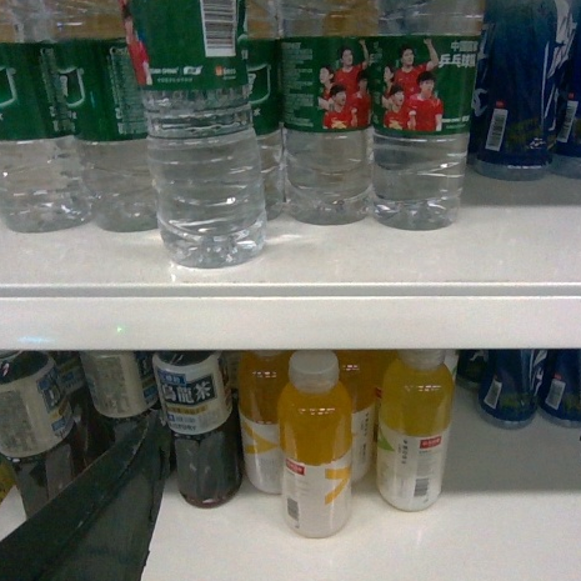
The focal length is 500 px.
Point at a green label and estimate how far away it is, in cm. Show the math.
Pixel: (421, 74)
Edge pixels: (371, 85), (474, 85)
Size in pixels = 474 - 371 = 103 px
True size ≈ 6.2 cm
Distance = focal length × true size / size in pixels = 500 × 6.2 / 103 = 30.1 cm
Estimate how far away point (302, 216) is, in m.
0.355
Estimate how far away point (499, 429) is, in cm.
59.7
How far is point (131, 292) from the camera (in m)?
0.271
